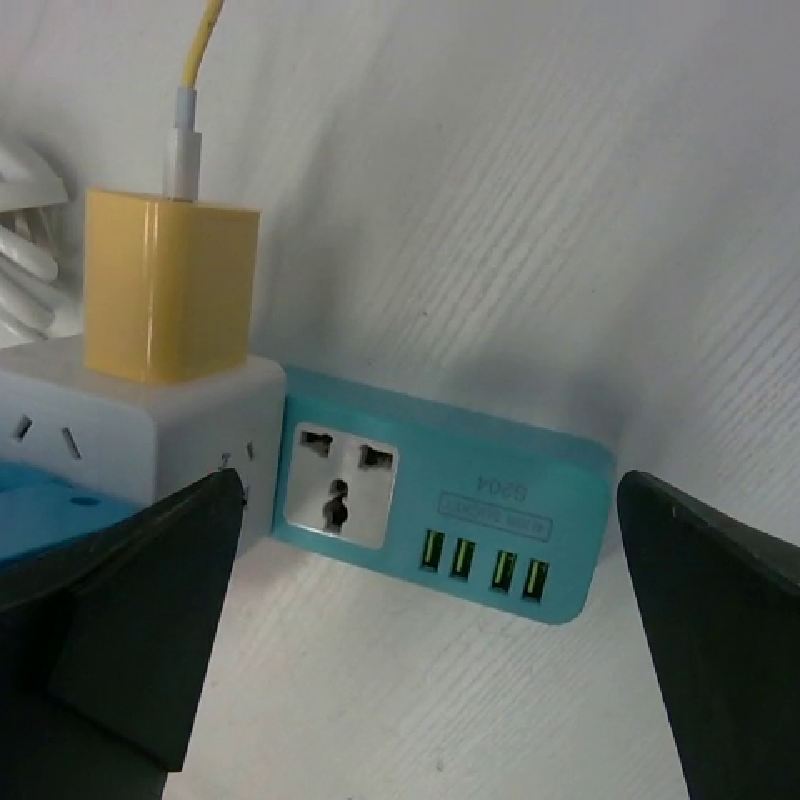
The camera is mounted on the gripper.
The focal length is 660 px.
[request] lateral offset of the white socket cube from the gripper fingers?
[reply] 7.0 centimetres left
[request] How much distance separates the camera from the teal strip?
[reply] about 18.8 centimetres
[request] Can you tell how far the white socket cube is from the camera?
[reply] about 14.5 centimetres
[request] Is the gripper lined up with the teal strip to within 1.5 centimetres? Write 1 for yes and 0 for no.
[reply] 0
